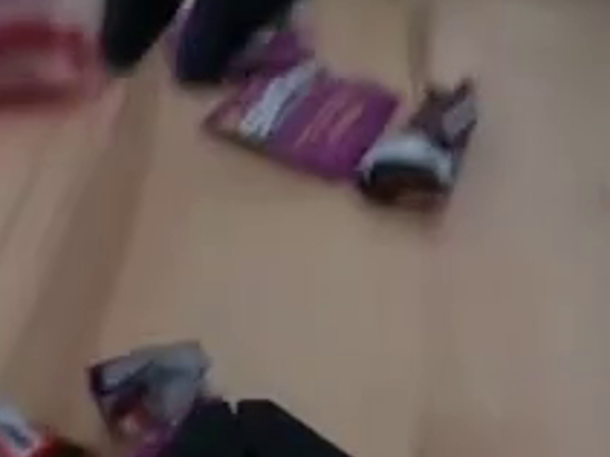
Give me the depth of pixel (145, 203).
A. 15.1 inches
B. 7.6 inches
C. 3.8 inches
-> A. 15.1 inches
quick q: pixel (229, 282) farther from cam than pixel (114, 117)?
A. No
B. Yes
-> A. No
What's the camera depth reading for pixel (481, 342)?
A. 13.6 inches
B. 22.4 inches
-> A. 13.6 inches
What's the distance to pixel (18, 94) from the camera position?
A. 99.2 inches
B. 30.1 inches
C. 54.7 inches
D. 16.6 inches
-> D. 16.6 inches
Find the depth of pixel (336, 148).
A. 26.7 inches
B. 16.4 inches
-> B. 16.4 inches
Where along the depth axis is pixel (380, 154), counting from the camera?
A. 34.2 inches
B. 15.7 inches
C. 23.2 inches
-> B. 15.7 inches
